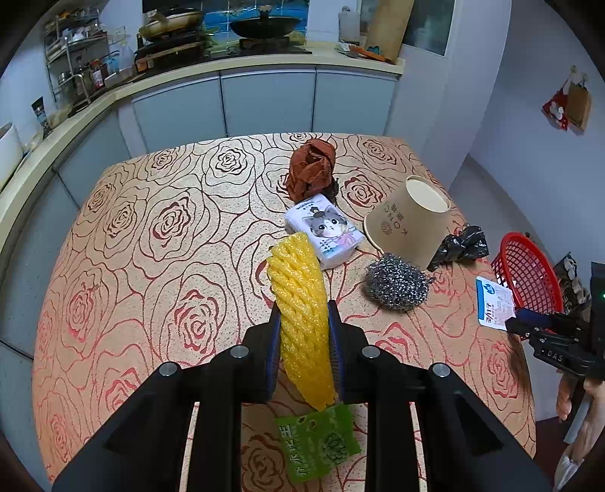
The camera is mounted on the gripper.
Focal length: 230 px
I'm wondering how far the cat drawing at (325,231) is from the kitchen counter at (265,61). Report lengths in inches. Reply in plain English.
Straight-line distance, the kitchen counter at (265,61) to the cat drawing at (325,231): 31.0 inches.
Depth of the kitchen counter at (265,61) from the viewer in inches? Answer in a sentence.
From where the picture was taken, the kitchen counter at (265,61) is about 24.5 inches away.
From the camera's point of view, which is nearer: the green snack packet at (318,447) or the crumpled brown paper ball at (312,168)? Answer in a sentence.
Between the crumpled brown paper ball at (312,168) and the green snack packet at (318,447), the nearer to the camera turns out to be the green snack packet.
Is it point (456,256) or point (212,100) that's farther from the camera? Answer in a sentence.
Between point (456,256) and point (212,100), the object deeper in the scene is point (212,100).
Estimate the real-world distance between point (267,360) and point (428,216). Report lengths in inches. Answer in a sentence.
Point (428,216) lies at a distance from point (267,360) of about 6.8 inches.
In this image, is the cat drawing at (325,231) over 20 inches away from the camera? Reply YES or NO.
NO
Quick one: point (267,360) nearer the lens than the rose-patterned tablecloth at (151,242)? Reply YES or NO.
YES
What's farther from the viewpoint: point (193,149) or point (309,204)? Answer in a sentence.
Comparing how far point (193,149) and point (309,204) are from the camera, the farther is point (193,149).
